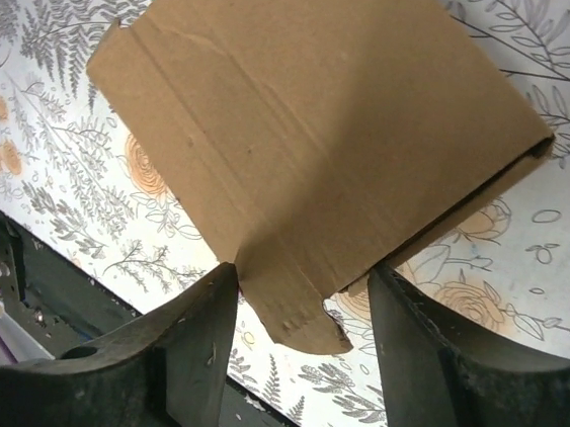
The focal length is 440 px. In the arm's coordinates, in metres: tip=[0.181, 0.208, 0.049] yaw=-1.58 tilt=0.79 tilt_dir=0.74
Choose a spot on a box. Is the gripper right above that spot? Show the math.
Box: at (334, 127)
Spot straight below the gripper: (302, 270)
Offset right in the picture ~ 0.009 m
Offset up in the picture ~ 0.048 m
Picture right, in the arm's axes = (cos(yaw), sin(yaw)) = (cos(-1.58), sin(-1.58)) = (-0.009, -1.000)
Picture up, in the arm's axes = (-sin(yaw), cos(yaw)) = (1.000, -0.009)
Move = offset right * picture right + offset up * picture up = 0.009 * (-0.009, -1.000) + 0.048 * (1.000, -0.009) = (0.048, -0.009) m
Goal = tip + move = (0.181, 0.208) + (0.048, -0.009) = (0.229, 0.199) m
Distance to move = sqrt(0.048**2 + (-0.009)**2) = 0.049 m
Lined up (within 0.02 m)? 0.049 >= 0.02, so no
